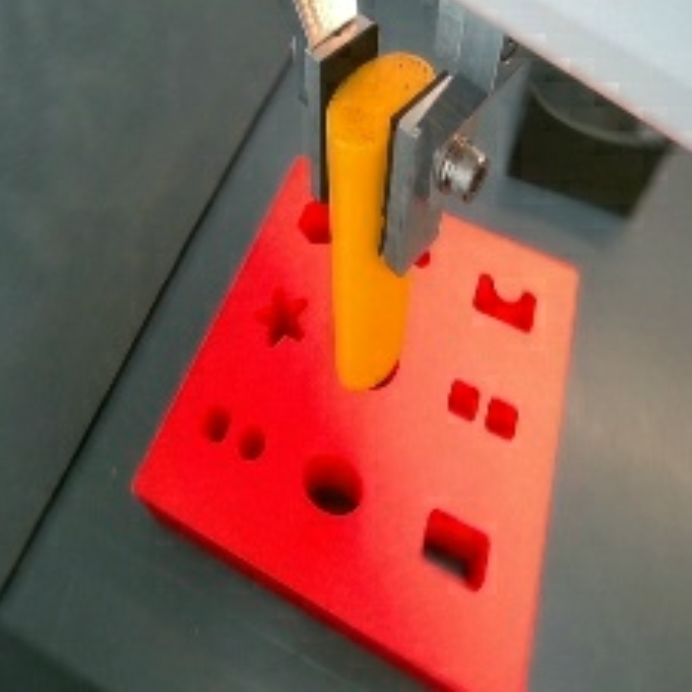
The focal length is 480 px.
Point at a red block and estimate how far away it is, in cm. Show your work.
Location: (410, 513)
Opposite edges: (210, 337), (546, 496)
Size in the image = √((546 − 210)² + (496 − 337)²) = 372 px
Real size ≈ 22.5 cm
Depth = focal length × real size / size in the image = 480 × 22.5 / 372 = 29.0 cm
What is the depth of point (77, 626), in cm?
29.3
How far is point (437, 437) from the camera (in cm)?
29.5
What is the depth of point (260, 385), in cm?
30.9
